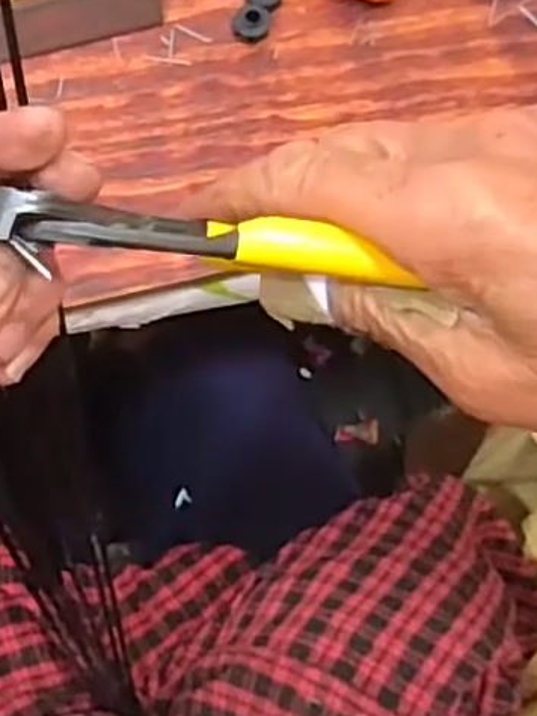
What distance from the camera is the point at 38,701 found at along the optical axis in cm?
53.8

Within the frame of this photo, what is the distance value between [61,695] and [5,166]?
39.3 centimetres

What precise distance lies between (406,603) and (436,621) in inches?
0.65

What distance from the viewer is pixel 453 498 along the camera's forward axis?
0.598 metres

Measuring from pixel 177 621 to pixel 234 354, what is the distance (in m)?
0.167

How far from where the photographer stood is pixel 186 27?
0.472 metres

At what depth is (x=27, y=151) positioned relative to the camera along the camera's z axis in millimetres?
226

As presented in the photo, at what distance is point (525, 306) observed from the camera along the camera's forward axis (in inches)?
8.60

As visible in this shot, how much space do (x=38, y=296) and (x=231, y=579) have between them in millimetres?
345

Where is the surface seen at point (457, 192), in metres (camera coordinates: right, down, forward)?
(0.041, -0.038, 0.216)

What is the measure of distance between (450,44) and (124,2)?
169mm

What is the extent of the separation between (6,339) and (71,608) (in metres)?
0.335

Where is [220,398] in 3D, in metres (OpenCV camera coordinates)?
(-0.033, 0.025, 0.630)

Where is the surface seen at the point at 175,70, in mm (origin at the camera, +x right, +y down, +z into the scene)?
(-47, -147, 468)

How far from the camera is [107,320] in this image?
18.52 inches

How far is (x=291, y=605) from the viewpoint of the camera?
1.750ft

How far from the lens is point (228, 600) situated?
1.843ft

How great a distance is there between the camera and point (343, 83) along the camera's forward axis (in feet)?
1.575
